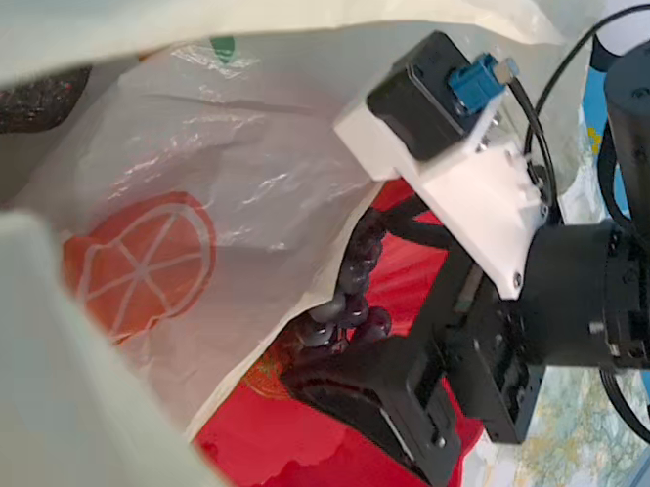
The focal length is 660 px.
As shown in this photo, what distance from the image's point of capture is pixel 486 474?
50.0cm

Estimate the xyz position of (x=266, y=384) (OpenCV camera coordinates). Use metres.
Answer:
(-0.023, 0.066, 0.386)

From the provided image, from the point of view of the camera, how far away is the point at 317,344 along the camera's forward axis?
0.371 metres

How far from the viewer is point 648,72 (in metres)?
0.189

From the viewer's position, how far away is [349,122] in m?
0.239

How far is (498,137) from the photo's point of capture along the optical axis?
24.1 centimetres

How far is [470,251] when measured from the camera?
0.247 meters

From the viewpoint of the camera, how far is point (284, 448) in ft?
1.284

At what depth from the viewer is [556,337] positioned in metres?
0.249

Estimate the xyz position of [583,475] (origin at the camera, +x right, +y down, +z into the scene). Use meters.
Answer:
(0.234, 0.206, 0.594)

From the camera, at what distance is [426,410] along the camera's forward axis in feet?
0.825
